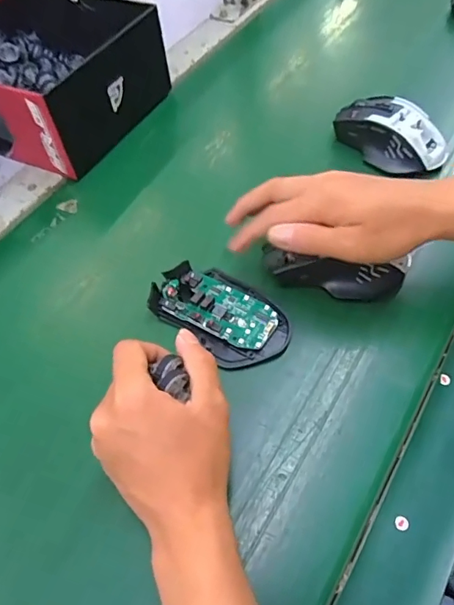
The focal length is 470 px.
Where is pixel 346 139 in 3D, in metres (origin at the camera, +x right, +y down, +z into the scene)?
(0.123, -0.162, 0.500)

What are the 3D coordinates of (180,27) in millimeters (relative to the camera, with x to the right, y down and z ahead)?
(-72, -422, 782)

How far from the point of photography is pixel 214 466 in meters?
0.254

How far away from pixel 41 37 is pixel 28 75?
5.4 centimetres

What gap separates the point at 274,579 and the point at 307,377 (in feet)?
0.453

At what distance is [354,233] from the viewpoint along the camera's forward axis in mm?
328

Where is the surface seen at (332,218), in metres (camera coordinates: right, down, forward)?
(0.074, -0.056, 0.335)

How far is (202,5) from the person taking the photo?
0.775 m

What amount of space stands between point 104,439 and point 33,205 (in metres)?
0.312

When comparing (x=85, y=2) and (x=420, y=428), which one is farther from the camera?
(x=85, y=2)

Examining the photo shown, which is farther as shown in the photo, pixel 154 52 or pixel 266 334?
pixel 154 52

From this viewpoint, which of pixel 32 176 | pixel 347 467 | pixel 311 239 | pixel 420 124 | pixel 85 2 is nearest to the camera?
pixel 347 467

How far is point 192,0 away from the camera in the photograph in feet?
2.571

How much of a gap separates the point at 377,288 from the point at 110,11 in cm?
44.6

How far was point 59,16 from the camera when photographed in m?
0.596

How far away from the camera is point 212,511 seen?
0.800 ft

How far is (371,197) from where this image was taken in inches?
12.90

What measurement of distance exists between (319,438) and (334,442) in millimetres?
11

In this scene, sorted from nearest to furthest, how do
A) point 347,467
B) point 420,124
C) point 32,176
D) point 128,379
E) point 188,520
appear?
point 188,520 < point 128,379 < point 347,467 < point 420,124 < point 32,176

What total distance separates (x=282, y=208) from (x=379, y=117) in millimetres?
184

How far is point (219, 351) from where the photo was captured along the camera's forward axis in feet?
1.178

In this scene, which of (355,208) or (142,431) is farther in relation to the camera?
(355,208)

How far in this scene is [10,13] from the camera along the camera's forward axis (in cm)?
61.4
